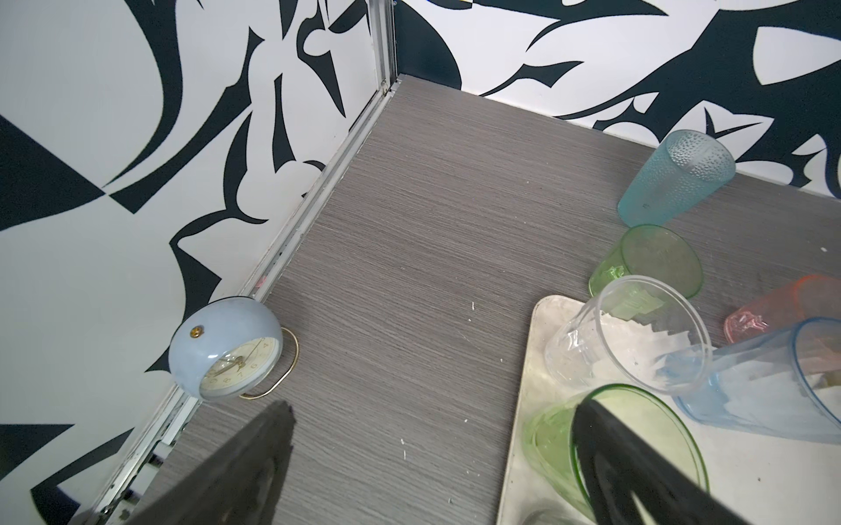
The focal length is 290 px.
Am I to the right of the clock at (226,345), meaning I should slide left?
[1] No
[2] Yes
[2]
What is the distance between the camera and the clock at (226,345)?
[1] 9.8 inches
[2] 14.0 inches
[3] 20.1 inches
[1]
